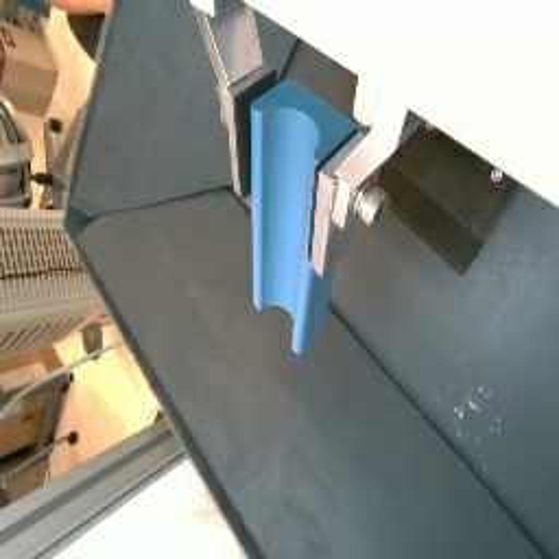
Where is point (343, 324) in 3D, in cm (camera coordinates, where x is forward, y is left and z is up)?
(43.4, -9.0, -4.3)

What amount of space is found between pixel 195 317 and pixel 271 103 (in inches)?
13.15

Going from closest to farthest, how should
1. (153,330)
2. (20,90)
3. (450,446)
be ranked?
(450,446), (153,330), (20,90)

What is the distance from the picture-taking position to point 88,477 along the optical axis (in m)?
0.351

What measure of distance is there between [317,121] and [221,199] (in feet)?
1.306

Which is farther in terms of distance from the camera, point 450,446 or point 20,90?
point 20,90

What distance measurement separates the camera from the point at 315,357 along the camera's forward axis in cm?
40.8

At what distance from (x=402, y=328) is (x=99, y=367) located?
194.6 centimetres

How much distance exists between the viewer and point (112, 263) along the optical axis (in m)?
0.470

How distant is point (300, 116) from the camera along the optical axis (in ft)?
0.408

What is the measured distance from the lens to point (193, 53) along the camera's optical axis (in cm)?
43.3

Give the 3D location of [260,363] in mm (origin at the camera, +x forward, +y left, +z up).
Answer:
(408, 15, -75)

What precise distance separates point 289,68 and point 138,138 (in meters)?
0.217

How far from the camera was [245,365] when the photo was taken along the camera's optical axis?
0.407 m

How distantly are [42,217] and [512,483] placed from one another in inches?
54.29

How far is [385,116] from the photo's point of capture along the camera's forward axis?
0.298 feet

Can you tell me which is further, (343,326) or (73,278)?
(73,278)

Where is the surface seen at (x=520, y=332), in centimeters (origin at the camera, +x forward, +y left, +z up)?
(33.5, -24.6, -4.0)

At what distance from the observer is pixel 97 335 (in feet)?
6.099

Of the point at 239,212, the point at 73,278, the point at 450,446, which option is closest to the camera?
the point at 450,446

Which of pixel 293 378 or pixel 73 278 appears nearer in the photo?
pixel 293 378

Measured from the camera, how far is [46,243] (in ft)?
4.009

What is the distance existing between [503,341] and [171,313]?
37.7cm
